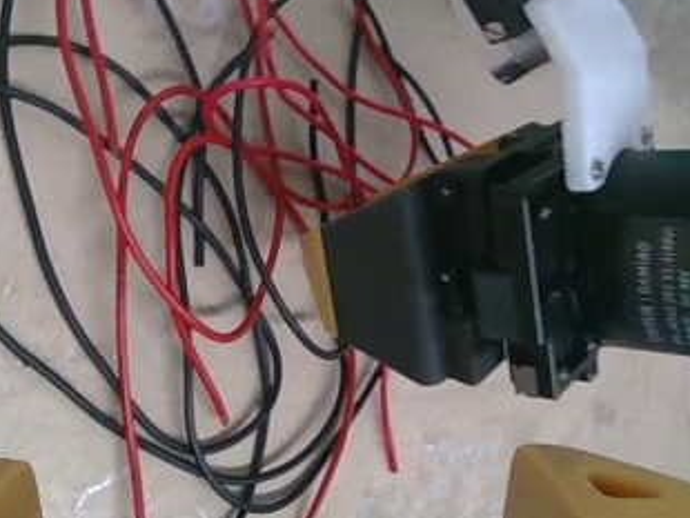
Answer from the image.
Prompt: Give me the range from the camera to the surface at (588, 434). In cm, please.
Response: Roughly 47.2 cm.

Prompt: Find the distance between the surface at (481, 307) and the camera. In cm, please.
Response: The surface at (481, 307) sits about 23.9 cm away.

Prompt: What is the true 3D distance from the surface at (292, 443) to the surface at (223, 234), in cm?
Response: Straight line: 8.3 cm.

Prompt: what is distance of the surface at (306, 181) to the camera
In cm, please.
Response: 33.7 cm.

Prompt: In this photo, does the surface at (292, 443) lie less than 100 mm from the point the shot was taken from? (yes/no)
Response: No.

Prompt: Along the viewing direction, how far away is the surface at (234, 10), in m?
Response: About 0.314 m.

